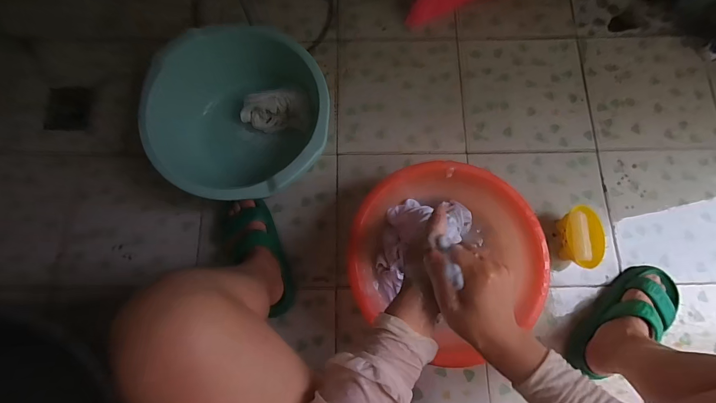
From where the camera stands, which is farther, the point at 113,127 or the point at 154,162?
the point at 113,127

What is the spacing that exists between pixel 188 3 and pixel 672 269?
4.226ft

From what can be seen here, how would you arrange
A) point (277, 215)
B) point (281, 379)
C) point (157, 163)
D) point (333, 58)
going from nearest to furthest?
point (281, 379), point (157, 163), point (277, 215), point (333, 58)

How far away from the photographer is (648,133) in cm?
77.9

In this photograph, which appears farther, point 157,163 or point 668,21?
point 668,21

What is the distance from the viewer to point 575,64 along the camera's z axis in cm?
82.3

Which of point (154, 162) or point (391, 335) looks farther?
point (154, 162)

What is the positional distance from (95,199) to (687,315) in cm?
131.0

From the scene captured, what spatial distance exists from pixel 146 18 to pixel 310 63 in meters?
0.547

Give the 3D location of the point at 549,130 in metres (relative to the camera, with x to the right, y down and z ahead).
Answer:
(0.451, -0.167, 0.785)

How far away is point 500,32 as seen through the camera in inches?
33.26

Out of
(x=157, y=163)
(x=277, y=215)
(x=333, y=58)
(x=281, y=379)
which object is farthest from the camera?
(x=333, y=58)

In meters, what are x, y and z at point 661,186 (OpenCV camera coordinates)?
(0.680, -0.035, 0.748)

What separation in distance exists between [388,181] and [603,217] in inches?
19.09

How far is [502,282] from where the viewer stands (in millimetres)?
328

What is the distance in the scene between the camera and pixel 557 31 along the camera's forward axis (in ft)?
2.775

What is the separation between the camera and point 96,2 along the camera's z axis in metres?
0.926

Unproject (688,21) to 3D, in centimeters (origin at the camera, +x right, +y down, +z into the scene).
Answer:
(83.4, -45.5, 84.2)

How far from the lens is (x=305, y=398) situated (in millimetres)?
326

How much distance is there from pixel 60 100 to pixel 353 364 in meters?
0.897

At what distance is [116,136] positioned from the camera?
2.648 feet

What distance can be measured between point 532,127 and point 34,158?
1.222m

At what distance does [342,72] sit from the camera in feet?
2.714
